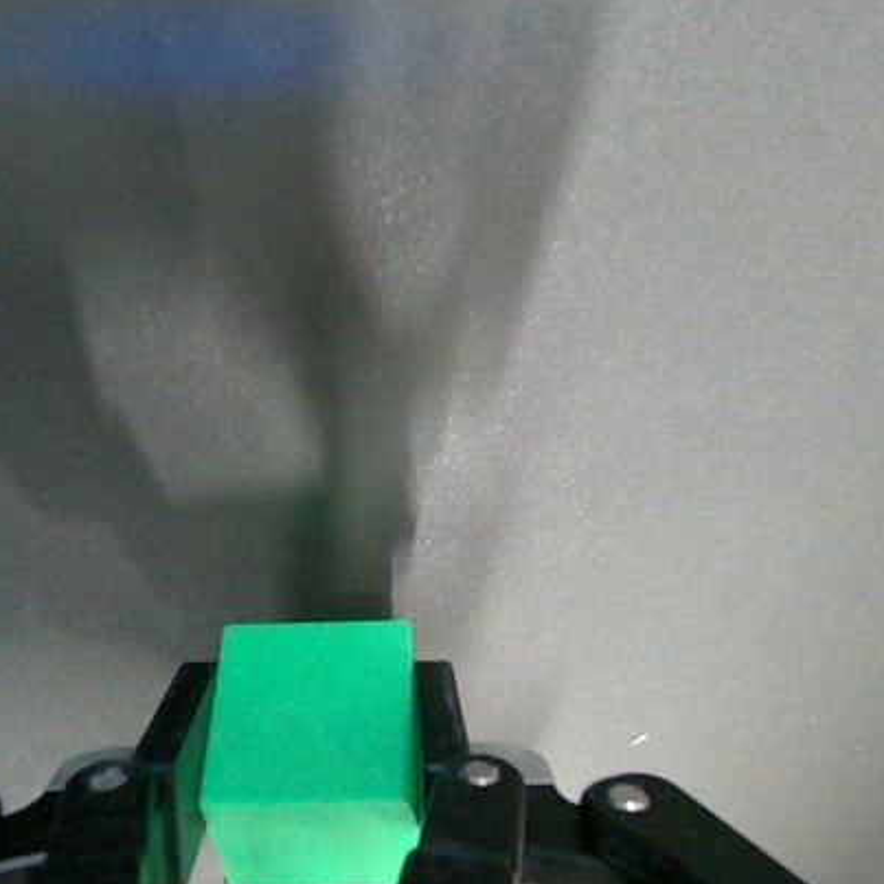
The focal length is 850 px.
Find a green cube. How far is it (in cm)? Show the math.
Position in the image: (312, 773)
Endpoints: (206, 759), (416, 754)
Size in the image = √((416 − 206)² + (759 − 754)²) = 210 px
Real size ≈ 3.3 cm
Depth = focal length × real size / size in the image = 850 × 3.3 / 210 = 13.4 cm
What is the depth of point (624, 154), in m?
0.119
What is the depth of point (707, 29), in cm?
10.9
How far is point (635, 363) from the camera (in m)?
0.142
